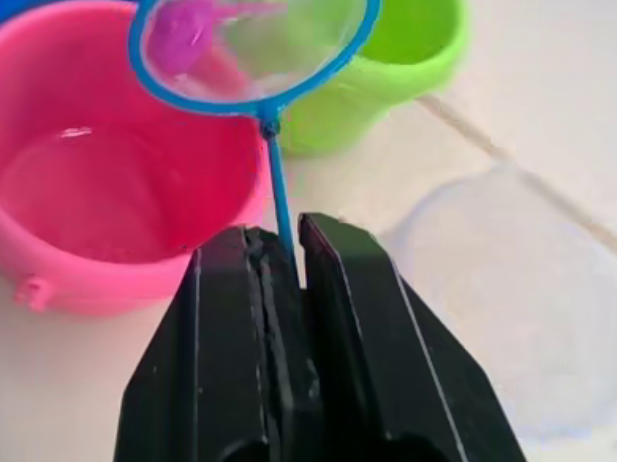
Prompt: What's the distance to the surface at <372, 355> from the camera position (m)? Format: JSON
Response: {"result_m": 0.063}

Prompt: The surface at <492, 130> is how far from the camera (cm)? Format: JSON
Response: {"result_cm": 41.4}

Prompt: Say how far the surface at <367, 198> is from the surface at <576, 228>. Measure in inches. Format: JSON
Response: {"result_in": 5.9}

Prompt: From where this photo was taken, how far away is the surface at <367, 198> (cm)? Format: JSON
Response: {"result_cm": 34.5}

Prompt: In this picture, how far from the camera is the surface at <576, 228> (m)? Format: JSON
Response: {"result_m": 0.408}

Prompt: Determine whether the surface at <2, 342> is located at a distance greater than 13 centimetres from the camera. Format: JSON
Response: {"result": true}

